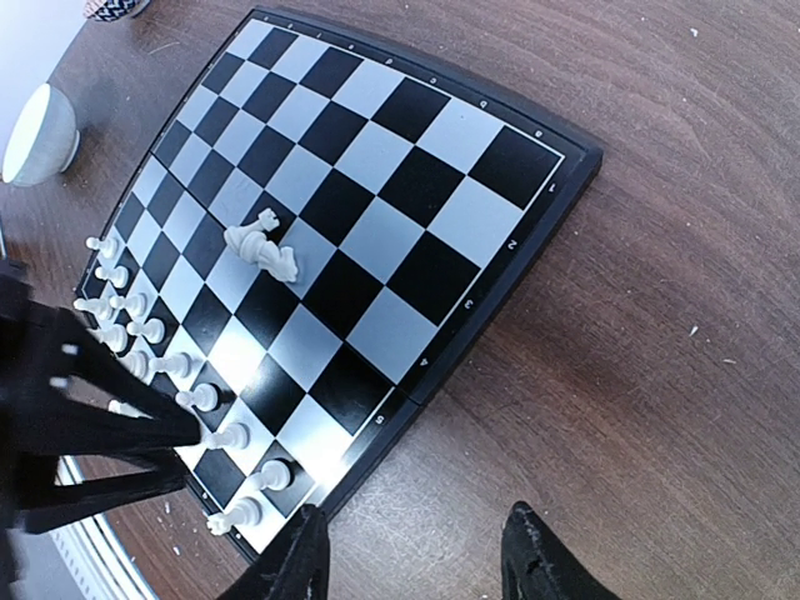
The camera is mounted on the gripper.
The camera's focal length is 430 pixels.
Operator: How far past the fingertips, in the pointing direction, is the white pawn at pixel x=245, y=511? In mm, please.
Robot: 70 millimetres
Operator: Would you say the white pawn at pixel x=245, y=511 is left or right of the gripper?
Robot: left
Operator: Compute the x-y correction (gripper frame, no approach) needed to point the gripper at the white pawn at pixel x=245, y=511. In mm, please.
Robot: 87 millimetres to the left / 95 millimetres down
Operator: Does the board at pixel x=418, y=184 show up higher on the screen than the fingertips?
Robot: yes
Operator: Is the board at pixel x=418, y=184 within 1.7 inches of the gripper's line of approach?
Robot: no
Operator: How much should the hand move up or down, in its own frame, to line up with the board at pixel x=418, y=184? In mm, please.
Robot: 57 millimetres up
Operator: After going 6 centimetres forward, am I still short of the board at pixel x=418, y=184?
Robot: yes
